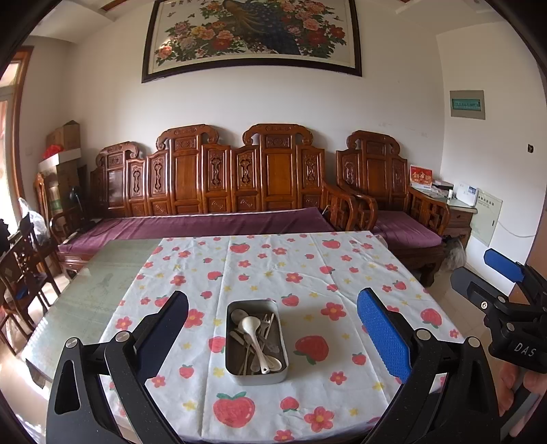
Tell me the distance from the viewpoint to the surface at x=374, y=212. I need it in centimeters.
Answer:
103.8 centimeters.
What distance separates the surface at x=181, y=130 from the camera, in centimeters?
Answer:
137.2 centimeters.
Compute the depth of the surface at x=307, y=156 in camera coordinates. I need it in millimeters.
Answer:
1499 millimeters.
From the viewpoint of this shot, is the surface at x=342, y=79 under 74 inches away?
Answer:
Yep.
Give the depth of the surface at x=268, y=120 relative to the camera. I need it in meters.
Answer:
1.433 meters.
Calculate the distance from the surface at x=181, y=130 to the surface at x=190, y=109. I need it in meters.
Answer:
0.193 meters.
